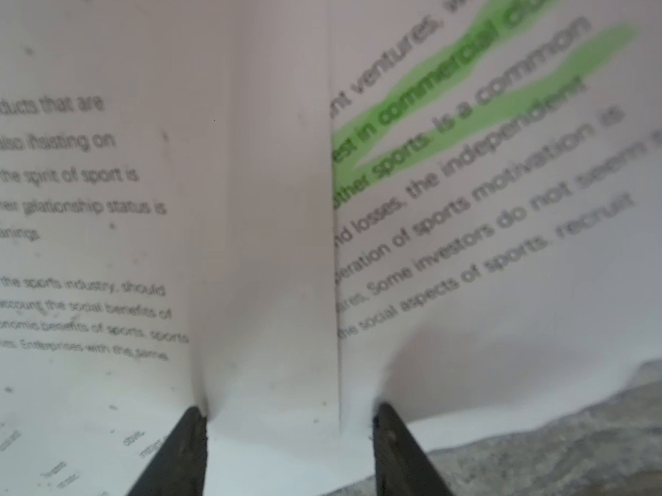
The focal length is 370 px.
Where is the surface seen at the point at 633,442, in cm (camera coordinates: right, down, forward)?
(7.0, 4.2, 9.9)

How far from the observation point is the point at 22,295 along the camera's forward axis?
0.285ft

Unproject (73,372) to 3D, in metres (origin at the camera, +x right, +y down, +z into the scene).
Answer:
(-0.075, 0.034, 0.101)

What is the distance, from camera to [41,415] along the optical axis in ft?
0.368

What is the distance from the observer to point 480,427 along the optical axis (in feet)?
0.329

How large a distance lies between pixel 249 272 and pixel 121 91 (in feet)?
0.137

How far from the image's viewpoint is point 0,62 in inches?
2.30

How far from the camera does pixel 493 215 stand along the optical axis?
7.0 centimetres

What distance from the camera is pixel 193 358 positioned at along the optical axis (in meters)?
0.094

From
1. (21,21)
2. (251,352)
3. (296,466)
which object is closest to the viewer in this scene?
(21,21)

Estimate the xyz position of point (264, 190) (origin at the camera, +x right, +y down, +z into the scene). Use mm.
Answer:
(-13, -11, 70)

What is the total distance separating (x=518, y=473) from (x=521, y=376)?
3.4 centimetres

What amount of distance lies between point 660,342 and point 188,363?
104mm

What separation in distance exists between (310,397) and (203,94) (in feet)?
0.245

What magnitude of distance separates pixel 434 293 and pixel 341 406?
4.1cm

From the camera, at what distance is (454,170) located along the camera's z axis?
6.6cm

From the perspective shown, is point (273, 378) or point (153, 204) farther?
point (273, 378)

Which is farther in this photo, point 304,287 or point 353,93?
point 304,287

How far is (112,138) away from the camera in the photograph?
0.065 m

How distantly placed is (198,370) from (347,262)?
51 mm

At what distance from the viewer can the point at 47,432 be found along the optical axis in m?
0.117

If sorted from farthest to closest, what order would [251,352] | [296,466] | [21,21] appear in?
1. [296,466]
2. [251,352]
3. [21,21]

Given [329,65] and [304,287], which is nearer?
[329,65]
